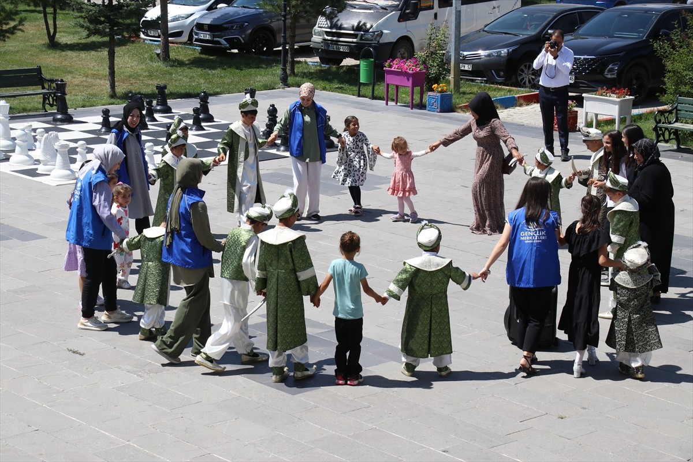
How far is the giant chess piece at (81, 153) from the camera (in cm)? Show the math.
Endpoints: (82, 140), (80, 166)
True span ≈ 39.7 cm
Apparent span = √((82 - 80)² + (166 - 140)²) = 26 px
Focal length ≈ 940 px
Distance = focal length × true span / apparent span = 940 × 39.7 / 26 = 1435.3 cm
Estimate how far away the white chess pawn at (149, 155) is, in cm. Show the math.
Endpoints: (148, 142), (151, 169)
True span ≈ 39.6 cm
Apparent span = √((151 - 148)² + (169 - 142)²) = 27 px
Distance = focal length × true span / apparent span = 940 × 39.6 / 27 = 1378.7 cm
